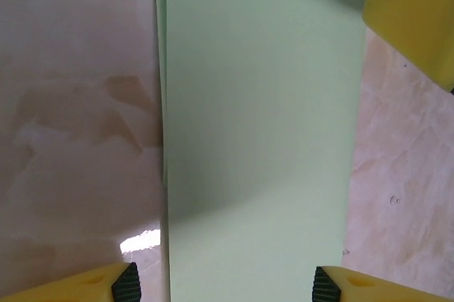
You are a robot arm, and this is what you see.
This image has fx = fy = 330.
<question>Say how far the tool tip is from the thin pale mint-green paper sheet at pixel (261, 59). (in centimetres)</question>
<answer>7.2</answer>
